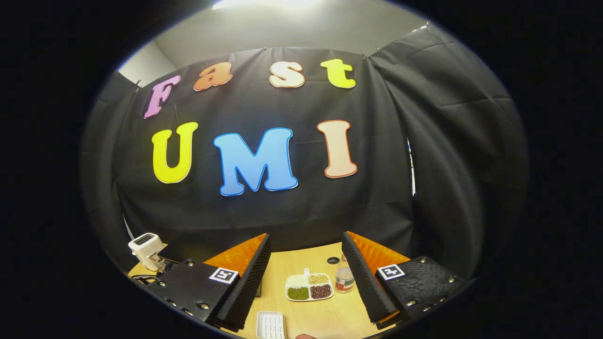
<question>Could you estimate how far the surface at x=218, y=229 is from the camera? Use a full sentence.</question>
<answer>The surface at x=218, y=229 sits 582 mm from the camera.</answer>
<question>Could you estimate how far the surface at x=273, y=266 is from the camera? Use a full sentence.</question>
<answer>The surface at x=273, y=266 sits 514 mm from the camera.</answer>
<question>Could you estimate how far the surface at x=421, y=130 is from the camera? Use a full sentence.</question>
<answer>The surface at x=421, y=130 sits 551 mm from the camera.</answer>
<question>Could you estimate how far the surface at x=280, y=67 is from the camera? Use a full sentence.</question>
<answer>The surface at x=280, y=67 sits 645 mm from the camera.</answer>
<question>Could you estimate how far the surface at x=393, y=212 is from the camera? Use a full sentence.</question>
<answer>The surface at x=393, y=212 sits 679 mm from the camera.</answer>
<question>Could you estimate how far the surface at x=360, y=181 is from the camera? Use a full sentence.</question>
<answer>The surface at x=360, y=181 sits 706 mm from the camera.</answer>
